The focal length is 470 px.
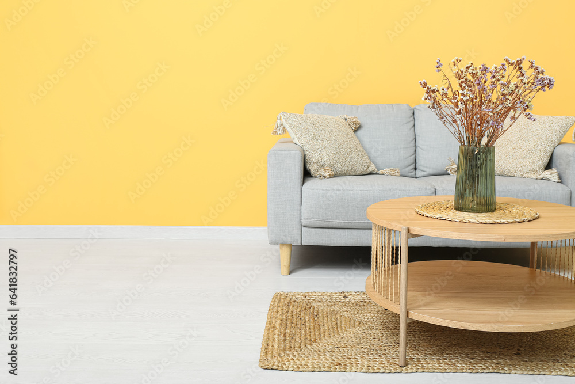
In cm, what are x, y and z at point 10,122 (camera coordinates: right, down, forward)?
(-193, -48, 327)

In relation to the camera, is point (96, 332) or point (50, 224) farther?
point (50, 224)

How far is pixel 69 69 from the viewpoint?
127 inches

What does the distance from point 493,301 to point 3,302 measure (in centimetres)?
200

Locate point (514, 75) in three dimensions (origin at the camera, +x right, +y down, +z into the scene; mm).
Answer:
(1478, -761, 3049)

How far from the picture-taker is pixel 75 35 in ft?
10.5

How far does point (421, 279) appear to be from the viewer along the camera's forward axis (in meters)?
1.78

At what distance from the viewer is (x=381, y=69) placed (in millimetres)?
3205

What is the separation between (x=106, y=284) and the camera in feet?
7.63

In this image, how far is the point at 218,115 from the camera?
10.6ft

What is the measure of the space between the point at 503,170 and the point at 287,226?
129cm

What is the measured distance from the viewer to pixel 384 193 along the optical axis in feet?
7.84

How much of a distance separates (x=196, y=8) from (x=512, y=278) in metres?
2.56

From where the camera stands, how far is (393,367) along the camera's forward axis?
1.50m

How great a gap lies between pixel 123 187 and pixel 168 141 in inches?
17.9

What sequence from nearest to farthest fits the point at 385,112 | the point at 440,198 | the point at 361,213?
the point at 440,198, the point at 361,213, the point at 385,112

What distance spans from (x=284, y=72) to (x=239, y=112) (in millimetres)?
414

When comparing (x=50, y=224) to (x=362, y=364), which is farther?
(x=50, y=224)

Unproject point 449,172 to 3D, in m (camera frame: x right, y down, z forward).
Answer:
(0.98, -0.12, 2.84)

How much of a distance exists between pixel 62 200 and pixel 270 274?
1761 millimetres

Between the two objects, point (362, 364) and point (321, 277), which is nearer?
point (362, 364)

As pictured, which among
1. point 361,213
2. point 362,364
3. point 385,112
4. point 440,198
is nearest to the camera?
point 362,364

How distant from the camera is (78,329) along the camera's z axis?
5.89 ft
